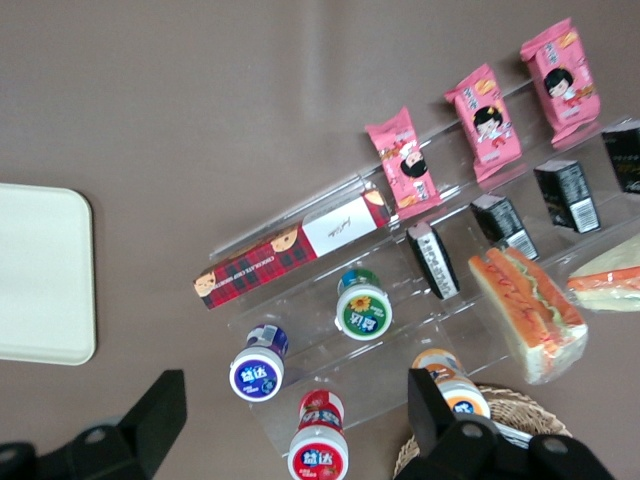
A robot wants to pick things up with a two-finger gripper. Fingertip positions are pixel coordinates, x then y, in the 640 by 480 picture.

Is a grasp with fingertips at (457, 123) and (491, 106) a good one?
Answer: No

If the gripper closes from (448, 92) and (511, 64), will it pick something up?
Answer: No

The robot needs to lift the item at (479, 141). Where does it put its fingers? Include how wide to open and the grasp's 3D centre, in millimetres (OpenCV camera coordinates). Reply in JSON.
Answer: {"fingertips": [[447, 139], [510, 111]], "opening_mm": 82, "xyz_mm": [190, -142, 472]}

